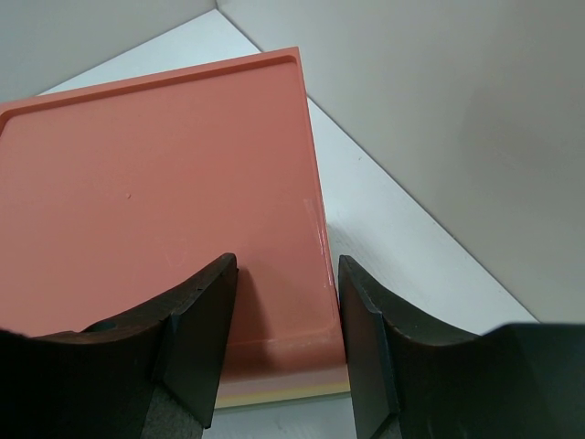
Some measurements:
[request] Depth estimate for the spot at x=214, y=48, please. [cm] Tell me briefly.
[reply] Its depth is about 60.0 centimetres.
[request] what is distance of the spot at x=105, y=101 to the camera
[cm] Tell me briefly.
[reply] Approximately 21.4 centimetres.
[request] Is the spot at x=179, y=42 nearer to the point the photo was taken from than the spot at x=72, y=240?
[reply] No.
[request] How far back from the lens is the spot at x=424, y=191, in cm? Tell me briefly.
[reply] Roughly 37.5 centimetres.
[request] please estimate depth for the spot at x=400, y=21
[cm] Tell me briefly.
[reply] 26.2 centimetres, roughly.
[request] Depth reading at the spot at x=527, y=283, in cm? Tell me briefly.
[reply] 30.5 centimetres or so.
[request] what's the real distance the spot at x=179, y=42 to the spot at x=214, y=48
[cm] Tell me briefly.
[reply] roughly 7.3 centimetres
